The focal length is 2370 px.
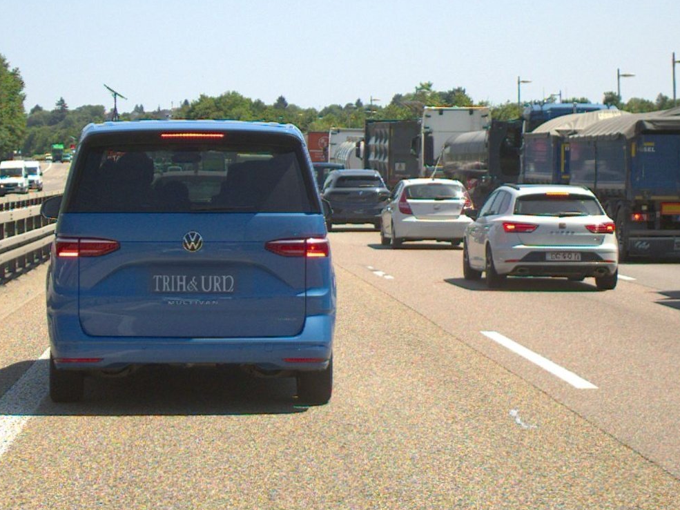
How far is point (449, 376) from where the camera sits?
734 inches

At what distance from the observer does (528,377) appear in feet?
60.9

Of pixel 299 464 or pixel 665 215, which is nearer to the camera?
pixel 299 464

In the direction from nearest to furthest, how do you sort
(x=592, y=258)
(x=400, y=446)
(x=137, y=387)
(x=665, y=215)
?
(x=400, y=446), (x=137, y=387), (x=592, y=258), (x=665, y=215)

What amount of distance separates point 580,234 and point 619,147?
14.6 meters

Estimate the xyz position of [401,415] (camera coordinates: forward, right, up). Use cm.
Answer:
(1547, 40, -104)

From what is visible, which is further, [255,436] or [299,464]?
[255,436]

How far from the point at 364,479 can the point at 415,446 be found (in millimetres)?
1472

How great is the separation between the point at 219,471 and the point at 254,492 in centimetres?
76

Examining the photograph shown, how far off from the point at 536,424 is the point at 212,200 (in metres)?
2.50

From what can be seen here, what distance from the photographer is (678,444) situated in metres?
13.9

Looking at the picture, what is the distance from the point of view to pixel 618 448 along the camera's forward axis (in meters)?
13.7

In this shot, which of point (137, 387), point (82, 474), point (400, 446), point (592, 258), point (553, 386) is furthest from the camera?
point (592, 258)

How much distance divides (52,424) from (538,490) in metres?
3.97

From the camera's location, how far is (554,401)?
654 inches

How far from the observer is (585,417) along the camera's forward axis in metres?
15.4

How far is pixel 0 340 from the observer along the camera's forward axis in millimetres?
22172

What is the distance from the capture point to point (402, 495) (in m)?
11.5

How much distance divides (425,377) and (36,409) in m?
3.92

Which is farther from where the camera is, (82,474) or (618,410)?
(618,410)

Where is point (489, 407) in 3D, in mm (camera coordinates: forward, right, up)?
(16110, 1012, -1027)

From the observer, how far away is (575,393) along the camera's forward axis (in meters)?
17.2

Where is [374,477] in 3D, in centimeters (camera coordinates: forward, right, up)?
(1221, 18, -114)
